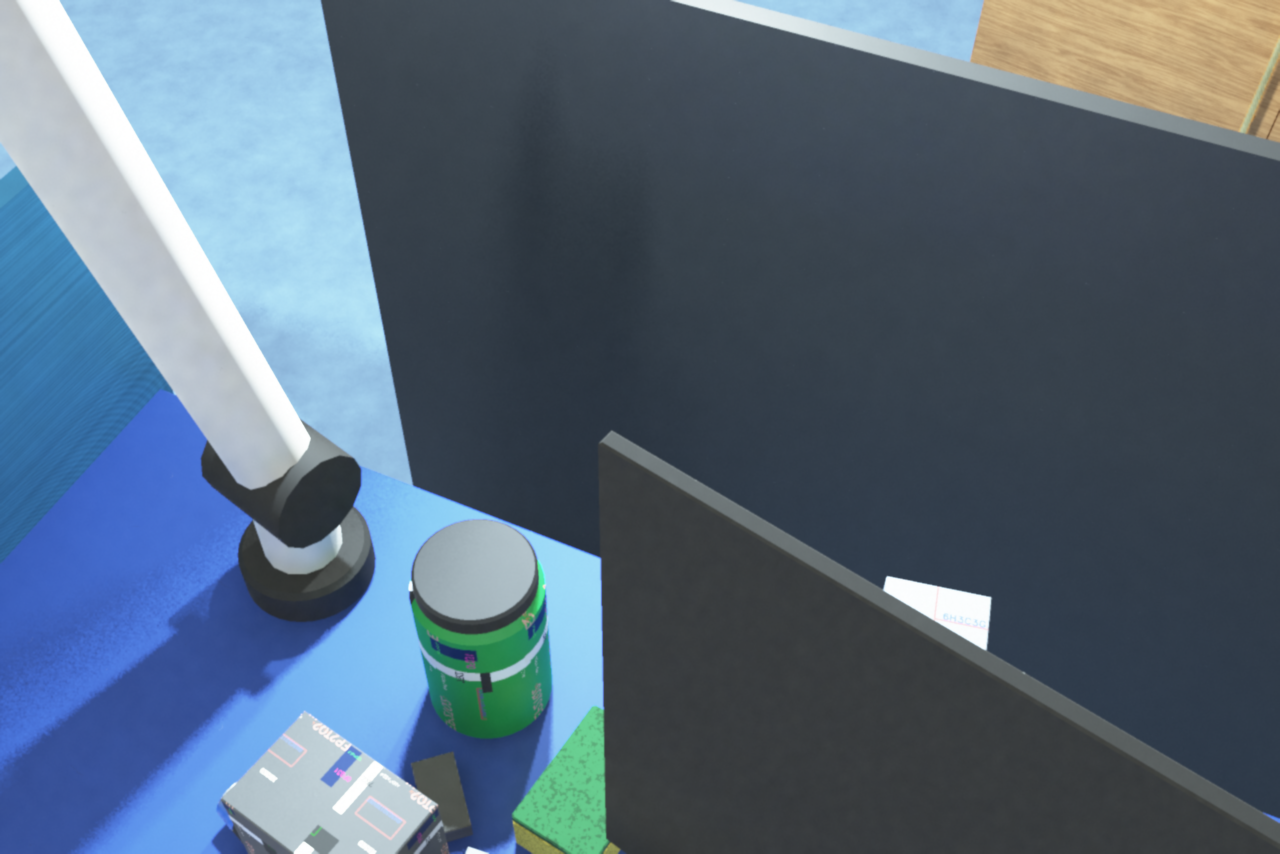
Camera distance of the jar at (x=482, y=627)? Round it. Reply in plain English.
=> Looks like 81cm.
Next, the distance between the block at (x=445, y=792) and the point at (x=283, y=523). Round it. Reply in plain English.
=> 20cm or so.
Estimate the distance from the camera to the block at (x=445, y=792). Round it. Reply in plain English.
=> About 88cm.
I'm wondering how far the point at (x=490, y=694) is from the jar at (x=482, y=627). Round it. Reply in plain English.
=> About 7cm apart.
is the point at (x=560, y=478) closer than 200cm to the camera
Return a boolean.
=> True
How far apart, point to point, are the point at (x=261, y=572) and the point at (x=589, y=332)? Round it. Reply in plain English.
=> That's roughly 48cm.
need distance the point at (x=534, y=709) to the point at (x=560, y=478)
Round it. Reply in plain English.
=> Roughly 66cm.
